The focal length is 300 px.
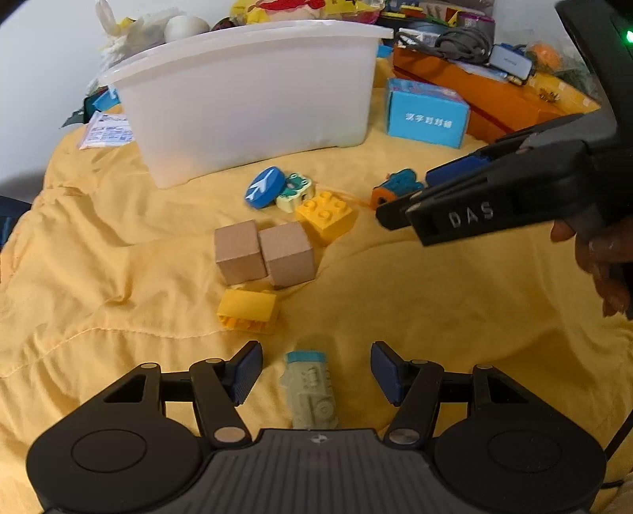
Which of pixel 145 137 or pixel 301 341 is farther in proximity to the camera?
pixel 145 137

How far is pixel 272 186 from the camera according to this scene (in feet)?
0.720

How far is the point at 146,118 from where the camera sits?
0.638 feet

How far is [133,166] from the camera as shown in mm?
281

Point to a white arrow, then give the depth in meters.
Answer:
(262, 186), 0.225 meters

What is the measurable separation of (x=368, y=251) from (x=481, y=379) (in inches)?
5.30

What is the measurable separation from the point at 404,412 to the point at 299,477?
1.35 inches

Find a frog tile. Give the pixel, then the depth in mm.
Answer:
[295,192], 228 mm

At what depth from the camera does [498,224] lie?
0.087 m

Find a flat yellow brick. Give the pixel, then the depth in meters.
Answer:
(247, 308), 0.160 meters

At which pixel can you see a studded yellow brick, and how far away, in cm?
(325, 214), 20.2 cm

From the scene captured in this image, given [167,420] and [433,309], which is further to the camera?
[433,309]

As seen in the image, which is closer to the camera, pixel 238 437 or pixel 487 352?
pixel 238 437

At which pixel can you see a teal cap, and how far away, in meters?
(306, 356), 0.143 meters

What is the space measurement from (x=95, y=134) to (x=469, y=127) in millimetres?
546

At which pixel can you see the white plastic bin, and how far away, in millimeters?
(245, 103), 221 millimeters

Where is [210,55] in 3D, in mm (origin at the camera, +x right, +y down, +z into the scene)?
(-83, -177, 169)

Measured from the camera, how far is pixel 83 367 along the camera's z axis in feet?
0.480

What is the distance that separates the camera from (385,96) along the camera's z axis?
30.9 cm

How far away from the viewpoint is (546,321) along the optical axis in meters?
0.164

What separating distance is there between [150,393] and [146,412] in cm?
1.1

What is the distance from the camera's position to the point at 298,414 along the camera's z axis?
129 mm

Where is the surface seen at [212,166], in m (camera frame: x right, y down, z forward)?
(-0.101, -0.113, 0.262)
